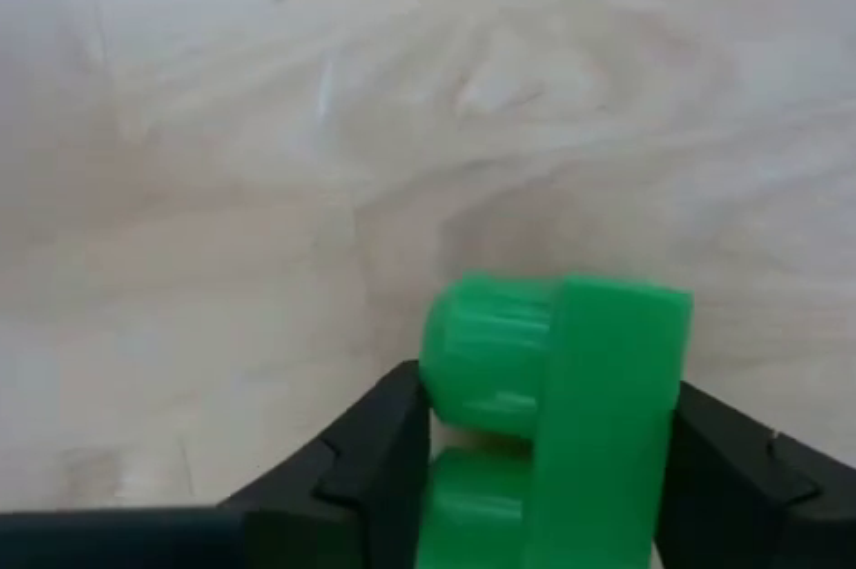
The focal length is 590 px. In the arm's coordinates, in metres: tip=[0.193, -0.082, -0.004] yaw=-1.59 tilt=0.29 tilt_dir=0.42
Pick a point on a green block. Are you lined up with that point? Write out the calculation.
Green block: pixel (555, 419)
Where the gripper would land: (521, 380)
Error right in the image ≈ 0.006 m
Error up in the image ≈ -0.001 m
Image right, in the arm's axes = (cos(yaw), sin(yaw)) = (cos(-1.59), sin(-1.59)) = (-0.019, -1.000)
Image up, in the arm's axes = (-sin(yaw), cos(yaw)) = (1.000, -0.019)
Move = error right × image right + error up × image up = 0.006 × (-0.019, -1.000) + (-0.001) × (1.000, -0.019) = (-0.001, -0.006) m
Goal = tip + move = (0.193, -0.082) + (-0.001, -0.006) = (0.192, -0.088) m
Distance to move = √((-0.001)² + (-0.006)²) = 0.006 m
Lined up (within 0.02 m)? 0.006 < 0.02, so yes
